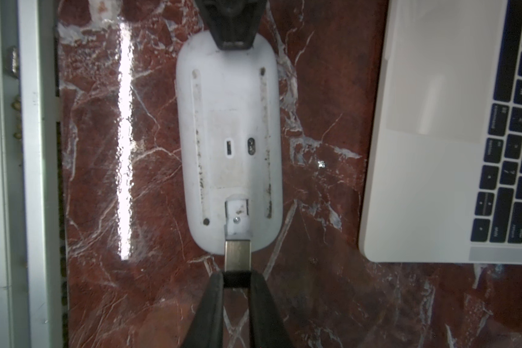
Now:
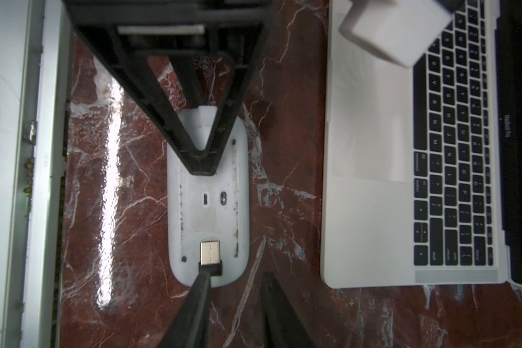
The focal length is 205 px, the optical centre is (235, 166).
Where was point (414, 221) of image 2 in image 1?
[478, 190]
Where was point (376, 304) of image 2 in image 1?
[417, 280]
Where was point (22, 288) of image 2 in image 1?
[24, 244]
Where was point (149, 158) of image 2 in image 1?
[159, 101]
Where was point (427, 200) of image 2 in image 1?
[498, 165]
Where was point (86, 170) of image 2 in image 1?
[84, 112]
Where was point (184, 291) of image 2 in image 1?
[203, 256]
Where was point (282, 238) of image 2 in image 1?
[316, 203]
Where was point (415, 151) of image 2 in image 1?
[494, 103]
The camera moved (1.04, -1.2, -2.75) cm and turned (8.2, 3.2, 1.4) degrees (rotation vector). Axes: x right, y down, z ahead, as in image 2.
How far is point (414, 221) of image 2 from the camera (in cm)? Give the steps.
In image 1: (478, 190)
Lens distortion: small
Corrected for the turn = (478, 190) rotated by (-8.2, -3.2, -1.4) degrees = (458, 212)
Shift in x = 458 − 414 = 44 px
Pixels from centre = 458 − 235 = 223 px
Depth = (focal length × move right − pixels from centre × move ahead) ÷ shift = (205 × 1.04 − 223 × (-2.75)) ÷ 44 = (213.2 − (-613.25)) ÷ 44 = 826.45 ÷ 44 = 18.8 cm
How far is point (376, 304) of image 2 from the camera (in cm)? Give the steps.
In image 1: (417, 280)
Lens distortion: small, but non-square pixels can throw off triangulation
Depth by eye ≈ 18.2 cm
